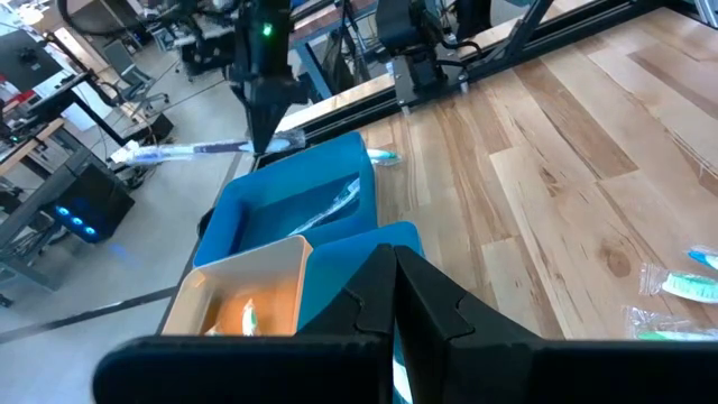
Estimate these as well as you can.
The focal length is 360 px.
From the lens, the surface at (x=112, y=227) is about 3096 mm away.
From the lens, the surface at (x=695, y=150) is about 360 mm away.
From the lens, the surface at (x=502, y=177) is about 448 mm away.
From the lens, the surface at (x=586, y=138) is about 433 mm away.
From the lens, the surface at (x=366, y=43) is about 2487 mm away.
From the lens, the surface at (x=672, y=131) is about 387 mm away.
